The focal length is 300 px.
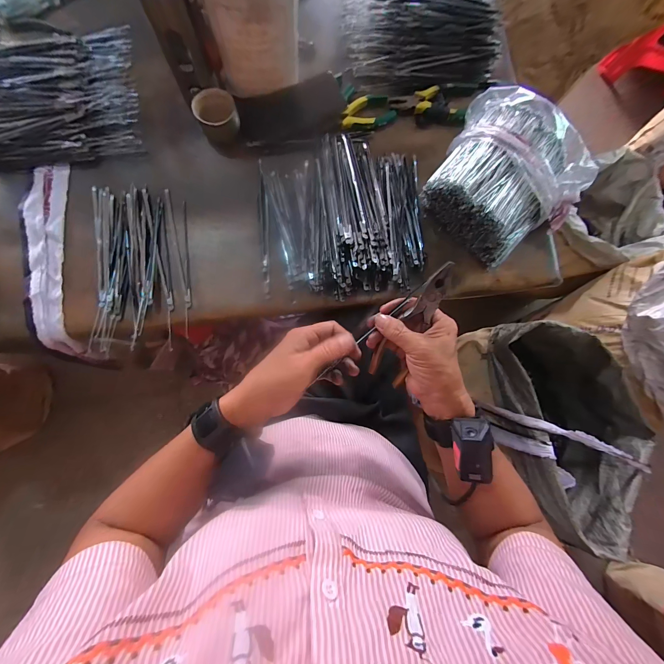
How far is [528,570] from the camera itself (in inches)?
10.69

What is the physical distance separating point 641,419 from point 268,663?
753 millimetres

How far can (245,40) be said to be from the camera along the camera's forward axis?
40.7 cm

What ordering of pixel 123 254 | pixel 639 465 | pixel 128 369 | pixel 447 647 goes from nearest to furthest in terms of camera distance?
pixel 447 647 < pixel 123 254 < pixel 639 465 < pixel 128 369

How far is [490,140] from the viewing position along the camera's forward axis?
42.5 centimetres

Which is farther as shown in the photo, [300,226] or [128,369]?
[128,369]

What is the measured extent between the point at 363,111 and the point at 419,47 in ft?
0.425

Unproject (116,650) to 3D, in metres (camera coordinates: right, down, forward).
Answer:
(-0.116, 0.171, 0.159)

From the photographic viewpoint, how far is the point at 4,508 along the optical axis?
0.946 m

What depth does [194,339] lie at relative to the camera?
2.613 feet

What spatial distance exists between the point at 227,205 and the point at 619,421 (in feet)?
2.792

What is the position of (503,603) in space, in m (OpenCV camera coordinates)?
(0.112, 0.177, 0.194)

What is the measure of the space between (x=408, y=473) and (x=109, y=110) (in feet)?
2.320

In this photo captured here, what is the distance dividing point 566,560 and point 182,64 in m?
0.734

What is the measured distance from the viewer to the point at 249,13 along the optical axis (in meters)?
0.376

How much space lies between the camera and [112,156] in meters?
0.464

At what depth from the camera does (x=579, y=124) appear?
130.1 cm

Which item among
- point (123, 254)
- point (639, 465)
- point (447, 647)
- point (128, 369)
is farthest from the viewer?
point (128, 369)

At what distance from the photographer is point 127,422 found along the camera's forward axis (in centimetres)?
103.6

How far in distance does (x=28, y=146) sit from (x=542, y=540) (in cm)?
82.6

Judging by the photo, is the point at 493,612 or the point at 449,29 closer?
the point at 493,612

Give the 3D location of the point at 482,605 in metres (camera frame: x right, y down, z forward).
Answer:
(0.098, 0.177, 0.192)

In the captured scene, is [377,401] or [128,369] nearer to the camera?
[377,401]
